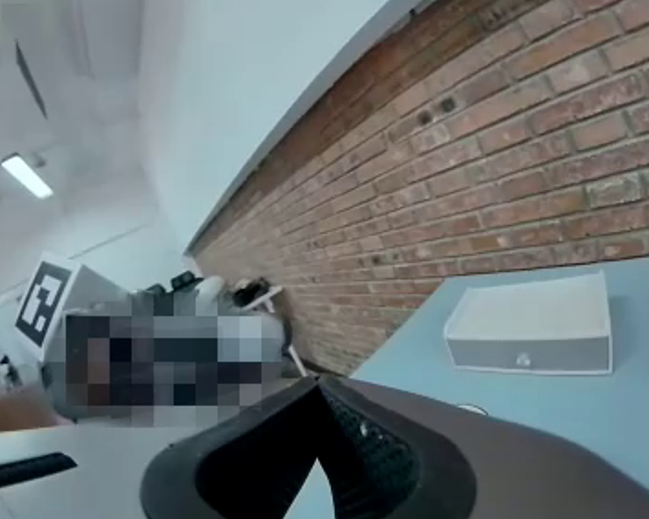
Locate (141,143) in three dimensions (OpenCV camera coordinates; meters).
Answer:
(-2.396, -1.502, 3.021)

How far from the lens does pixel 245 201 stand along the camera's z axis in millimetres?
1627

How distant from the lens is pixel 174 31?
110.3 cm

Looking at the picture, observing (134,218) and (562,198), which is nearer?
(562,198)

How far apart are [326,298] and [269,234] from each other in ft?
1.645

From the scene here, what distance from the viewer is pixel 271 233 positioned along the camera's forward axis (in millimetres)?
1554

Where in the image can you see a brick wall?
(598, 128)

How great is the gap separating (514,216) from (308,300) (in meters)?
1.191

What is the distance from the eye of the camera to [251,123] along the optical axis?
96.1 centimetres

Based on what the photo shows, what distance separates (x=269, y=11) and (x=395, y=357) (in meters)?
0.989

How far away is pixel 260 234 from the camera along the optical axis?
1.670 meters

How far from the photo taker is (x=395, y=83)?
0.625 meters

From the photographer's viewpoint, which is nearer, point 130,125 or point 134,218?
point 130,125

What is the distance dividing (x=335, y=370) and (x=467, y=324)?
1.485 metres

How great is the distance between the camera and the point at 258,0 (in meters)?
0.633

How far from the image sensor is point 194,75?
114.0 cm

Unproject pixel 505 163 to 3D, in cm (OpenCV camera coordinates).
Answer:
(40.4, -20.9, 53.2)

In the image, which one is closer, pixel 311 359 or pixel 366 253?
pixel 366 253
